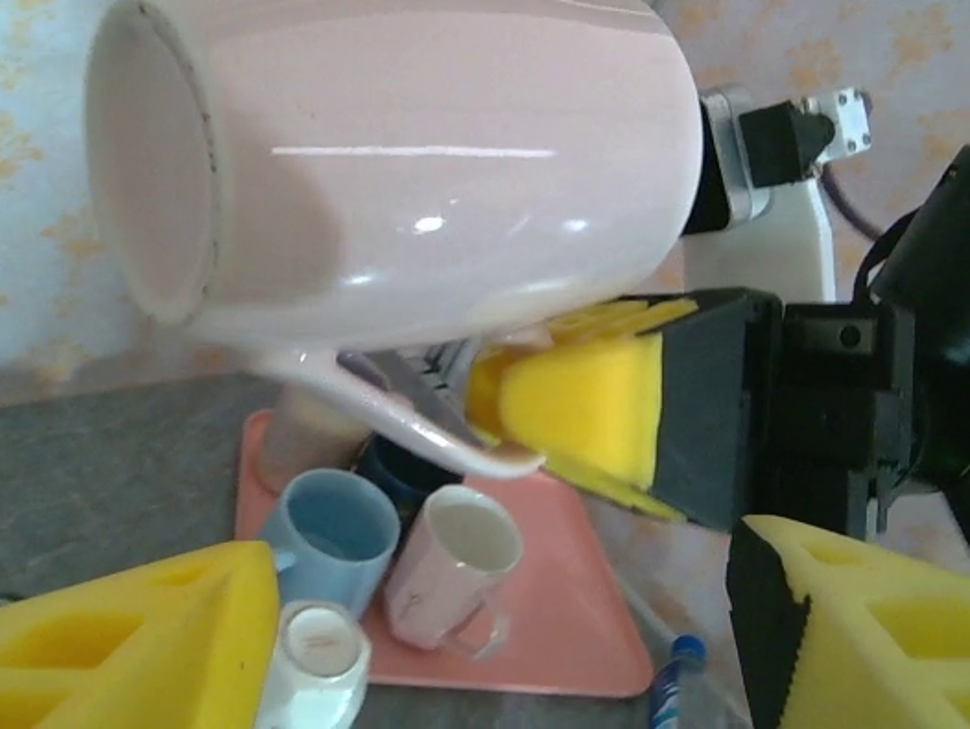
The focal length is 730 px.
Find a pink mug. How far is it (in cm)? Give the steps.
Location: (465, 545)
Edge pixels: (439, 646), (469, 488)
Span in pixels = sqrt((469 - 439)^2 + (646 - 488)^2) = 161 px
True span ≈ 12.0 cm
Distance from the camera = focal length * true span / span in pixels = 730 * 12.0 / 161 = 54.4 cm
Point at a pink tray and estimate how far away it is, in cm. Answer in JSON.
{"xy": [576, 645], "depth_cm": 65.2}
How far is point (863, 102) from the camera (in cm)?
22.0
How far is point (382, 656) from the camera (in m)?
0.55
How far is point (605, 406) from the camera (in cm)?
16.1
